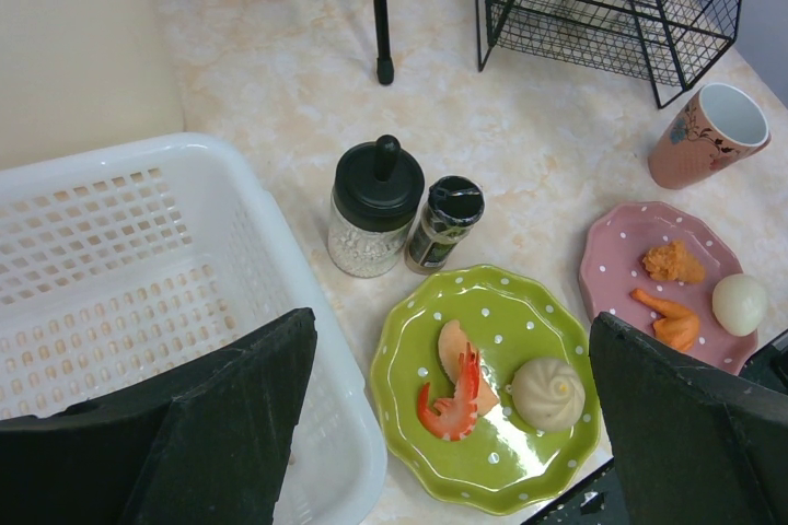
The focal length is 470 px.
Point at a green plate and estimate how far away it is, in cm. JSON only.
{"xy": [506, 469], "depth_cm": 36.4}
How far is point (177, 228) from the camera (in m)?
0.347
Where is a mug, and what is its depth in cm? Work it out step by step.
Location: (715, 133)
Edge pixels: (687, 104), (719, 169)
Apparent size = √((719 - 687)² + (169 - 104)²) = 72 px
Physical size ≈ 7.4 cm
Distance = focal length · physical size / apparent size = 470 · 7.4 / 72 = 48.3 cm
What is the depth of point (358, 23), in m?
0.534
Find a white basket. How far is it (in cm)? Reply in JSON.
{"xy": [141, 261], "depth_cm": 34.9}
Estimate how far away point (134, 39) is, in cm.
30.2
